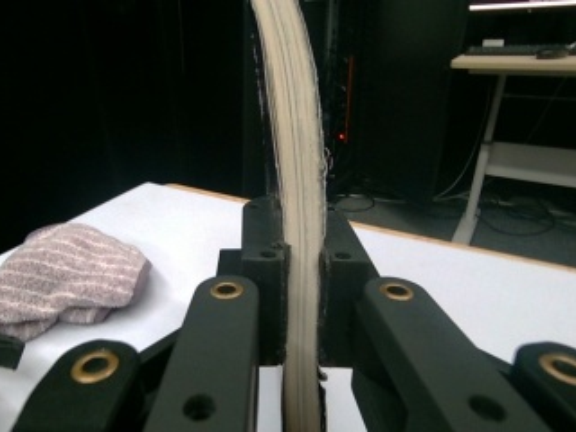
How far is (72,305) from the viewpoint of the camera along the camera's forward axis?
350 mm

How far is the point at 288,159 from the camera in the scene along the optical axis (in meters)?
0.075

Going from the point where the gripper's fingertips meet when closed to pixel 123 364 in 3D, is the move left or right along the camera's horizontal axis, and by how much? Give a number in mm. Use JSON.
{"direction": "left", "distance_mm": 25}

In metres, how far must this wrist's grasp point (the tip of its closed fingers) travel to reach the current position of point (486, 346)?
0.296

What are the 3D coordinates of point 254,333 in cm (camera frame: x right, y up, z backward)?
(-0.5, -1.9, -6.3)

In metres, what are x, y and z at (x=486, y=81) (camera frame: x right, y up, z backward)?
(0.813, 0.552, -1.670)

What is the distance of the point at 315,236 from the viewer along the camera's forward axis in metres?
0.079

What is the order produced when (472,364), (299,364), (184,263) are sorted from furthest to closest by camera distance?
(184,263)
(299,364)
(472,364)

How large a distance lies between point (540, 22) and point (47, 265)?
181.4 centimetres

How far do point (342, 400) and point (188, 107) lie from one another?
1.427 m

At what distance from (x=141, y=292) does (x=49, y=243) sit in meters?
0.103

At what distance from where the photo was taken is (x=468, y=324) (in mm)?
359

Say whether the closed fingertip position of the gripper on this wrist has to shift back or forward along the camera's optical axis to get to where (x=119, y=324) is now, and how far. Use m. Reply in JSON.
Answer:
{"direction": "forward", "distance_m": 0.245}

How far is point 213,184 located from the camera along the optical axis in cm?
163.4

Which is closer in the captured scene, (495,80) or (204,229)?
(204,229)

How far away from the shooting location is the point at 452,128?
5.877 ft

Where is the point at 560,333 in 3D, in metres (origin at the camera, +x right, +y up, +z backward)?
(0.231, -0.101, -0.351)

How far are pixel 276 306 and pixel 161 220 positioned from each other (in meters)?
0.494

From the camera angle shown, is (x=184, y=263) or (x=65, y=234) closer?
(x=65, y=234)

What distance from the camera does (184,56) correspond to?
4.680ft

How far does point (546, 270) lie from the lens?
1.421 ft

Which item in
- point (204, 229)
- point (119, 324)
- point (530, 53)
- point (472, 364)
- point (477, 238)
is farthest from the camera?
point (477, 238)

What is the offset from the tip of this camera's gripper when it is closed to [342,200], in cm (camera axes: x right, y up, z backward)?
(28.3, 8.7, -197.5)

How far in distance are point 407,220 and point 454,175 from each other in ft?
0.990

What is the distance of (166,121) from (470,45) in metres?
1.256

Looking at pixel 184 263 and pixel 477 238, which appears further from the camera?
pixel 477 238

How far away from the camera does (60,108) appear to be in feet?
3.657
